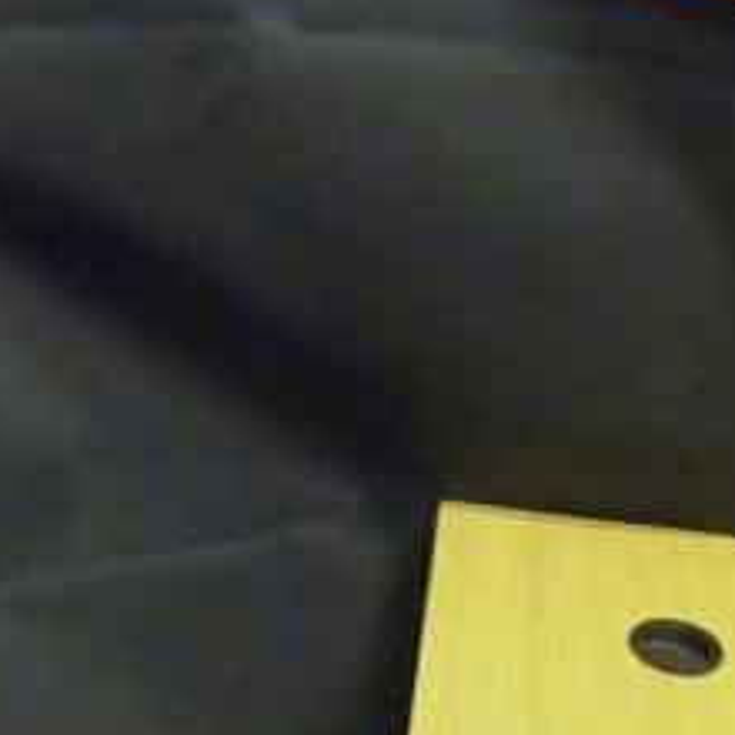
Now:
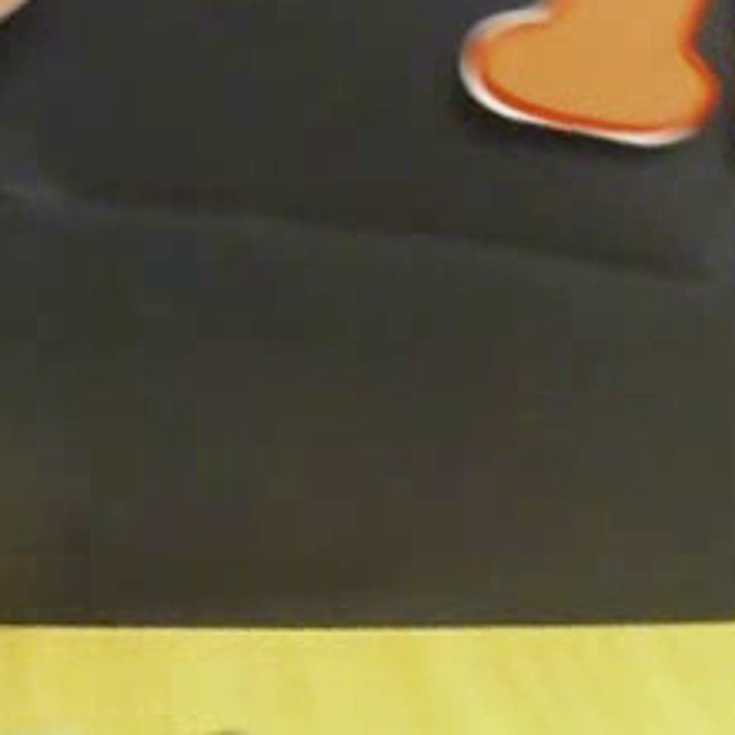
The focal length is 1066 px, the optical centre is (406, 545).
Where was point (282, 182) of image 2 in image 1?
out of view
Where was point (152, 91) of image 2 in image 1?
out of view
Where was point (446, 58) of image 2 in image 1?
out of view
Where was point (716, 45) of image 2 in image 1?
out of view
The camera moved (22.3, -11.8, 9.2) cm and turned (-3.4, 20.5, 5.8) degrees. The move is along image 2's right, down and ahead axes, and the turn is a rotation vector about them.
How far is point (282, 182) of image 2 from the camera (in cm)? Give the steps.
In image 1: out of view, so can't triangulate
Depth ~ 44.3 cm
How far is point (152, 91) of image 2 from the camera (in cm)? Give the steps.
In image 1: out of view, so can't triangulate
Depth ~ 39.6 cm
